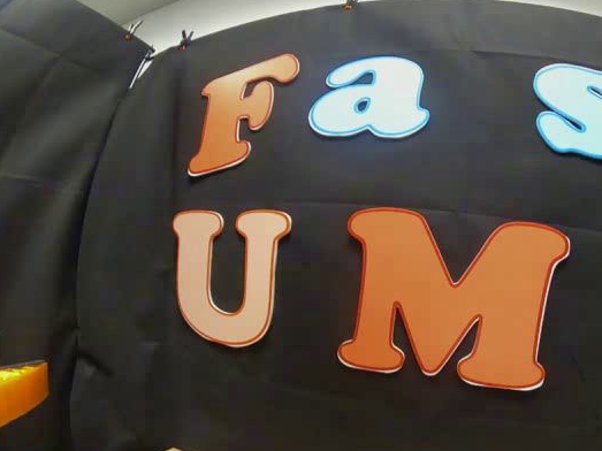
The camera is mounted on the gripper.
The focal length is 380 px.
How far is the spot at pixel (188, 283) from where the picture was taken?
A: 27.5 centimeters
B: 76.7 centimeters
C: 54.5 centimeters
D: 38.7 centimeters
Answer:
B
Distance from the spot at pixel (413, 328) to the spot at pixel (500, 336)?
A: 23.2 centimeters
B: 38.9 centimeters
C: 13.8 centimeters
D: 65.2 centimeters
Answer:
C
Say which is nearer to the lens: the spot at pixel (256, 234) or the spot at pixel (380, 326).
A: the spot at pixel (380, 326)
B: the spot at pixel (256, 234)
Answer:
A
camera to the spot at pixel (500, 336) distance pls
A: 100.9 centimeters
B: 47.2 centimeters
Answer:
B
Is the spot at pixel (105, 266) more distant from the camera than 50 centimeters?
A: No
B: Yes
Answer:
B
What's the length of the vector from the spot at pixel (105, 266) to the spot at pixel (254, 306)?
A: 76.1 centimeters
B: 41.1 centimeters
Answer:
B
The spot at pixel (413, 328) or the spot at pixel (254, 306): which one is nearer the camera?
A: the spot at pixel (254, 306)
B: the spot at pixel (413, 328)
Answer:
B
